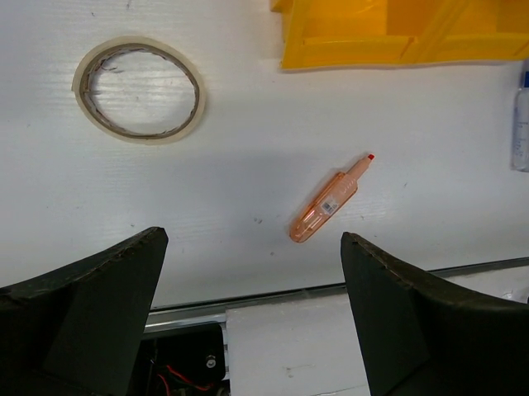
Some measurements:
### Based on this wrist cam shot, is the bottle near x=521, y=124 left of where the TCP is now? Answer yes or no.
No

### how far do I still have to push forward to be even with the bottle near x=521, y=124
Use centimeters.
Something like 20.5 cm.

